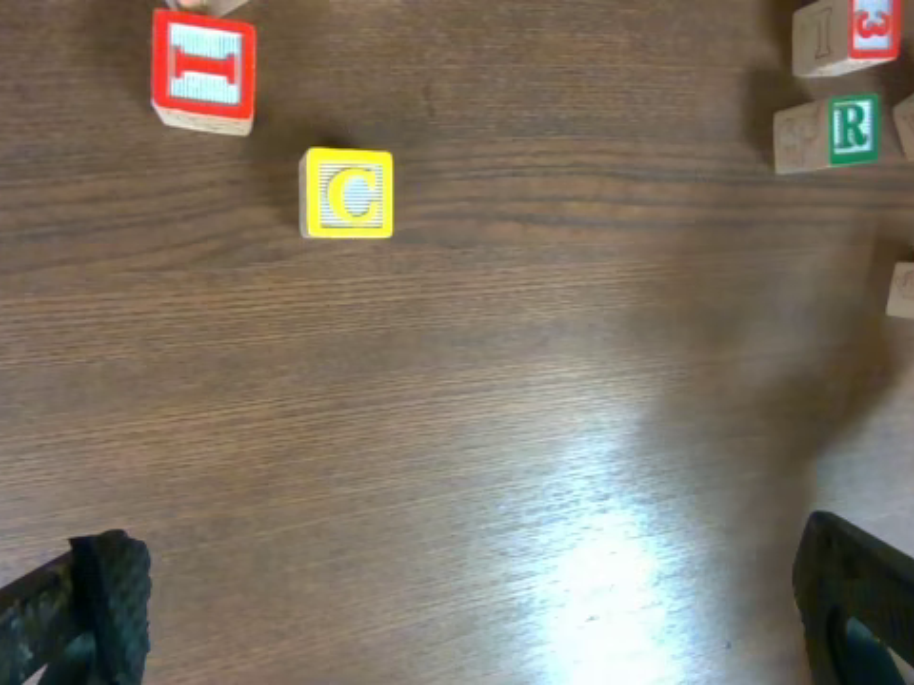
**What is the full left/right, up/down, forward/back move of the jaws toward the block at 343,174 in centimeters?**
Left by 3.7 centimeters, then up by 3.1 centimeters, then forward by 14.7 centimeters.

